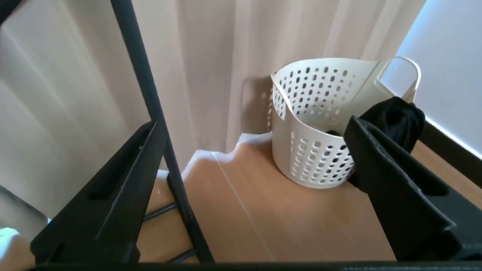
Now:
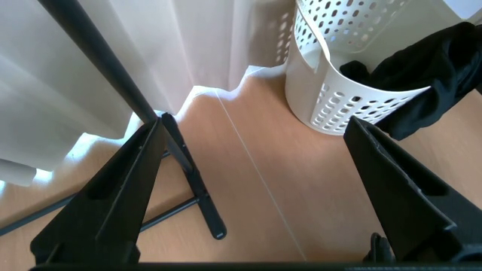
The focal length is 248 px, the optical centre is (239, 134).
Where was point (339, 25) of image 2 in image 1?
[316, 101]
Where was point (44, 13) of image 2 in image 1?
[98, 87]
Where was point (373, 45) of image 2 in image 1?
[342, 117]
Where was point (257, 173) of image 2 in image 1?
[252, 225]
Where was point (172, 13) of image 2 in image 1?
[185, 90]
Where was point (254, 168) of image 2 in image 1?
[249, 221]
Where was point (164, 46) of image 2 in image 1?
[177, 113]
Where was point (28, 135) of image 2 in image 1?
[53, 183]
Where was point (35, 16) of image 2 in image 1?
[92, 88]
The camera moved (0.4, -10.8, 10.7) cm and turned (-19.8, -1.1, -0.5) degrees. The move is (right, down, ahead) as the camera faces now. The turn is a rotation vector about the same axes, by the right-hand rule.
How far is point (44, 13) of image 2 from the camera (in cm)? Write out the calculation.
In image 1: (98, 87)
Lens distortion: small
With the camera's turn undone = (98, 87) rotated by (19.8, 1.1, 0.5) degrees = (86, -13)
Parallax in x = 86 - 44 = 42 px
Pixels from centre = 86 - 239 = -153 px
Depth = (focal length × move right - pixels from centre × move ahead) / parallax = (248 × 0.4 - (-153) × 10.7) / 42 = (99.2 - (-1637.1)) / 42 = 1736.3 / 42 = 41.3 cm
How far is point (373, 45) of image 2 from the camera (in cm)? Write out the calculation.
In image 1: (342, 117)
Lens distortion: small
With the camera's turn undone = (342, 117) rotated by (19.8, 1.1, 0.5) degrees = (358, 26)
Parallax in y = 26 - 45 = -19 px
Pixels from centre = 26 - 134 = -108 px
Depth = (focal length × move down - pixels from centre × move ahead) / parallax = (248 × (-10.8) - (-108) × 10.7) / (-19) = (-2678.4 - (-1155.6)) / (-19) = -1522.8 / (-19) = 80.1 cm
